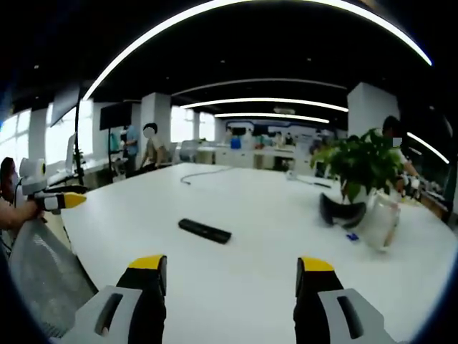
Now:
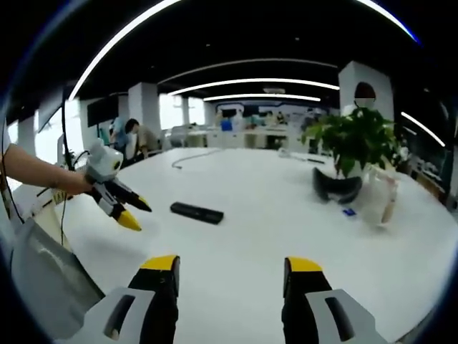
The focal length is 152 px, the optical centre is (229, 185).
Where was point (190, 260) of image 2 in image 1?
[197, 276]
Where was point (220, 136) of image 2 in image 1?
[229, 154]
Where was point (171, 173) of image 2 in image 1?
[179, 187]
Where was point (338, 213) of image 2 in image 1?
[342, 237]
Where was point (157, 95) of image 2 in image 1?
[169, 107]
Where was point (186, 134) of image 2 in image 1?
[195, 149]
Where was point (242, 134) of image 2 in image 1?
[250, 153]
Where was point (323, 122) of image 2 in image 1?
[331, 145]
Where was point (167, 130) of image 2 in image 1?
[177, 144]
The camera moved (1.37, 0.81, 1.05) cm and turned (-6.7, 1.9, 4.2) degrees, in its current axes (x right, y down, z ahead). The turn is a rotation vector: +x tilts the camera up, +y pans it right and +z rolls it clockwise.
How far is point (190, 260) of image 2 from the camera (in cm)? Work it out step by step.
Match in image 1: (197, 276)
Lens distortion: too large to triangulate
Estimated depth: about 24.4 cm
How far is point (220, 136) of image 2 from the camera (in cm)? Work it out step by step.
Match in image 1: (229, 154)
Lens distortion: small
With the camera's turn undone = (229, 154) rotated by (6.7, -1.9, -4.2) degrees = (221, 135)
Parallax in x = 221 - 220 = 1 px, too small to triangulate
Estimated depth: about 277.8 cm
